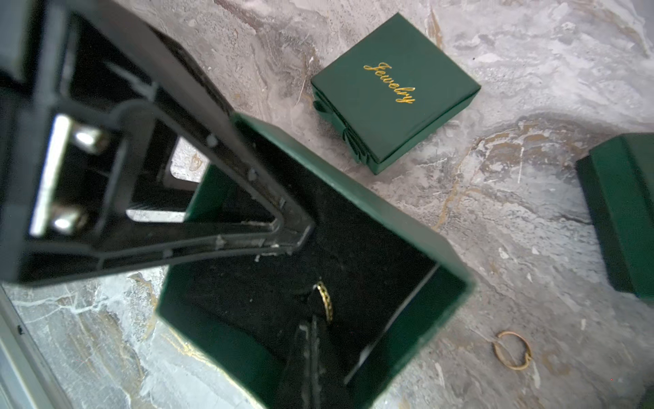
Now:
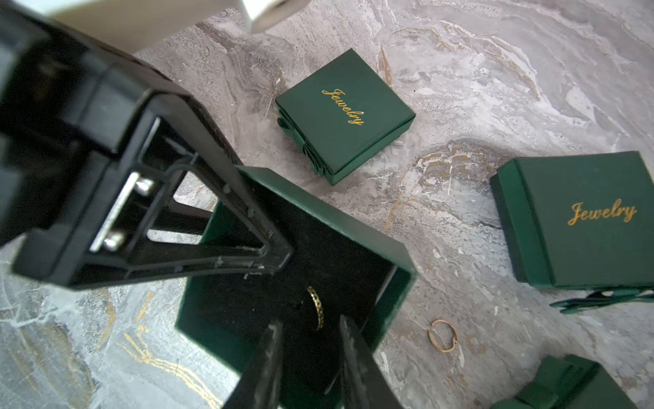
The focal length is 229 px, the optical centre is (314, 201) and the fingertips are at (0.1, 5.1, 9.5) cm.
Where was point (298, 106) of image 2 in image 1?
[336, 85]
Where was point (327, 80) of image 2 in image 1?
[369, 53]
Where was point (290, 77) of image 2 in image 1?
[324, 54]
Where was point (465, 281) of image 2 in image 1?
[541, 287]
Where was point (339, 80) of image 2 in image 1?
[384, 52]
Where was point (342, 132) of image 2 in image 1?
[390, 113]
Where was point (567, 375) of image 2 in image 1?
out of view
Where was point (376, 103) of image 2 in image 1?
[431, 75]
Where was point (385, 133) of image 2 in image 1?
[442, 110]
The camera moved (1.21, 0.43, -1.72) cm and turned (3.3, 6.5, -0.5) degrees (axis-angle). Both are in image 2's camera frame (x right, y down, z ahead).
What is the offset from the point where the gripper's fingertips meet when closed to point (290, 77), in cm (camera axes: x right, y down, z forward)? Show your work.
Same point in image 1: (324, 54)
Lens distortion: small
Without the rotation = (324, 54) rotated by (-3.3, -6.5, 0.5) degrees = (299, 72)
Shift in x = 299 − 290 = 9 px, too small to triangulate
Estimated depth ≈ 24.9 cm
Right of the camera ≈ -2.6 cm
Down from the camera ≈ -12.7 cm
Offset = (right, down, depth) − fingertips = (-2.6, -12.7, 24.9) − (0.1, 5.1, 9.5) = (-2.7, -17.8, 15.4) cm
Between the fingers? no
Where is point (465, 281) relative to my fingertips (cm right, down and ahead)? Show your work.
Same point in image 1: (541, 287)
Lens distortion: small
Without the rotation = (541, 287) rotated by (-3.3, -6.5, 0.5) degrees = (498, 295)
Shift in x = 498 − 465 = 33 px
Pixels from centre = 498 − 314 = 184 px
Depth = (focal length × move right − pixels from centre × move ahead) / shift = (229 × 1.21 − 184 × (-1.72)) / 33 = (277.09 − (-316.48)) / 33 = 593.57 / 33 = 18.0 cm
Right of the camera ≈ 12.0 cm
Down from the camera ≈ 5.9 cm
Offset = (right, down, depth) − fingertips = (12.0, 5.9, 18.0) − (0.1, 5.1, 9.5) = (11.9, 0.8, 8.5) cm
Between the fingers? no
